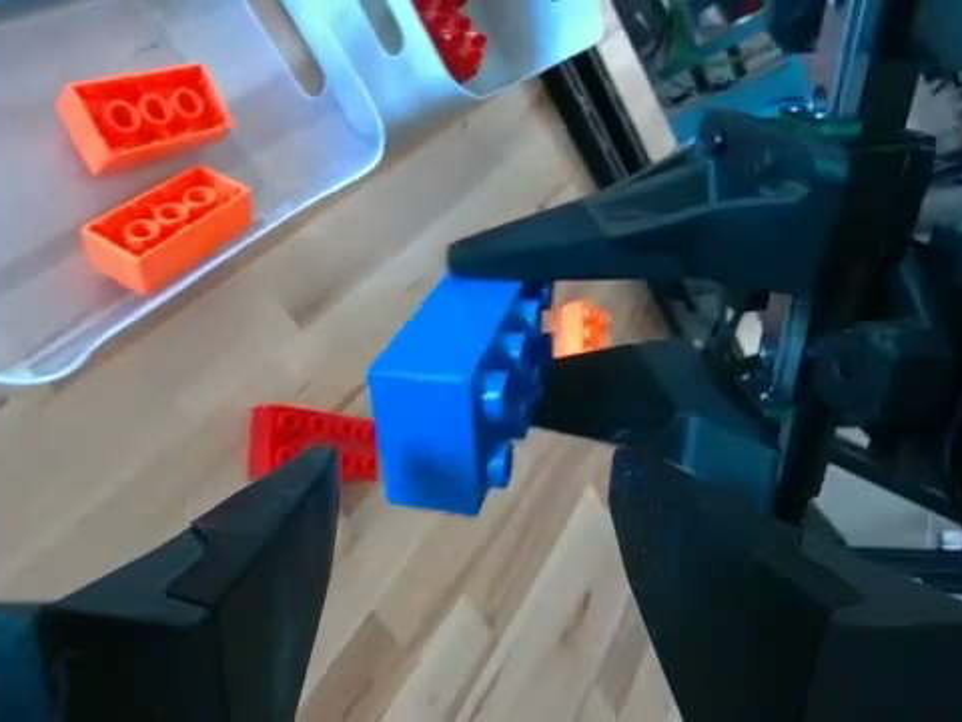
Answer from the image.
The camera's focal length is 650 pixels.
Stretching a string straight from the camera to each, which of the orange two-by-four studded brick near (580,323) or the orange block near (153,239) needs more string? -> The orange two-by-four studded brick.
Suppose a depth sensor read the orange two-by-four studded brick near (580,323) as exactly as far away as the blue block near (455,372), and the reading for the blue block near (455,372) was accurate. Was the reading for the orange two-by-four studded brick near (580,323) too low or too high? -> Too low.
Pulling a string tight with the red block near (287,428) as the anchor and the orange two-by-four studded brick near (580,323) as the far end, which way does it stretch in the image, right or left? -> Right.
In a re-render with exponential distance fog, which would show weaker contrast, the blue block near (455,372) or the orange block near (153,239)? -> The orange block.
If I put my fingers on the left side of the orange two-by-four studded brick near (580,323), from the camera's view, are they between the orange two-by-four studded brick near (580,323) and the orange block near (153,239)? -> Yes.
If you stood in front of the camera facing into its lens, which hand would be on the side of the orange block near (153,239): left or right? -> Right.
